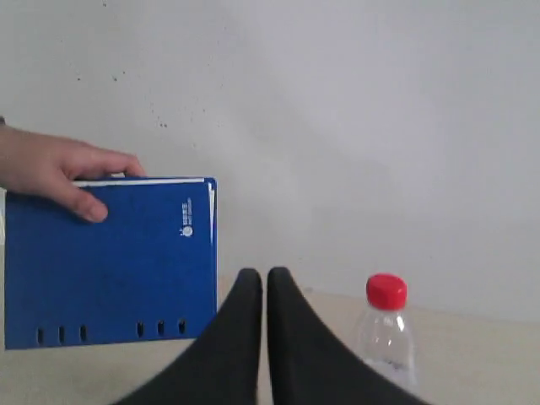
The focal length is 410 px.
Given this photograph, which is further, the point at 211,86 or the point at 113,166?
the point at 211,86

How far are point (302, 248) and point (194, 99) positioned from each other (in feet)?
1.089

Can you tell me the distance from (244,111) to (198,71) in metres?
0.106

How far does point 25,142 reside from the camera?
0.335 meters

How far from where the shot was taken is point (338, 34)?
0.630m

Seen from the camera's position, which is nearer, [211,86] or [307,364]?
[307,364]

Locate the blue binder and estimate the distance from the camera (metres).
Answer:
[110, 261], 0.355 metres

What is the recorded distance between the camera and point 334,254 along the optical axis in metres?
0.738

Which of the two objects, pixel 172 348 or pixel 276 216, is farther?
pixel 276 216

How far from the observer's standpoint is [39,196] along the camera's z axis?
339mm

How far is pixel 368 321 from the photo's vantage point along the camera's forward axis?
13.98 inches

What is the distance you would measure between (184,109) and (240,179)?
163 mm

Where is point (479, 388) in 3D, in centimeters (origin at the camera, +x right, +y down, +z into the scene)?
(26.5, 25.7, 52.8)

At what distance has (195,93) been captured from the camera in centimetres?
73.9

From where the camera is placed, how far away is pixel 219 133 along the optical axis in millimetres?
747

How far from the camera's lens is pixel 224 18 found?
680 mm

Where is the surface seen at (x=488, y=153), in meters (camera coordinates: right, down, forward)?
(0.316, -0.046, 0.605)

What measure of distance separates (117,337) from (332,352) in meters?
0.324
